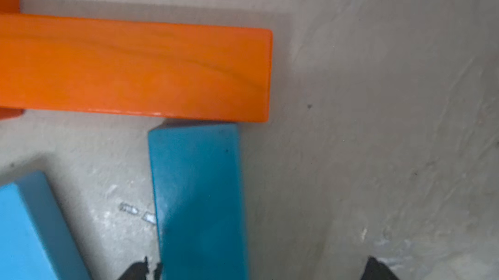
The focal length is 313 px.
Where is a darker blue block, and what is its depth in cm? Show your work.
Position in the image: (203, 249)
Endpoints: (160, 261), (247, 255)
Size in the image = sqrt((247 - 160)^2 + (261 - 255)^2) = 87 px
Physical size: about 2.9 cm
Distance = focal length * physical size / size in the image = 313 * 2.9 / 87 = 10.4 cm
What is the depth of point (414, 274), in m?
0.12
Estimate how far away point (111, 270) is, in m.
0.12
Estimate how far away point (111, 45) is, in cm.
10.1
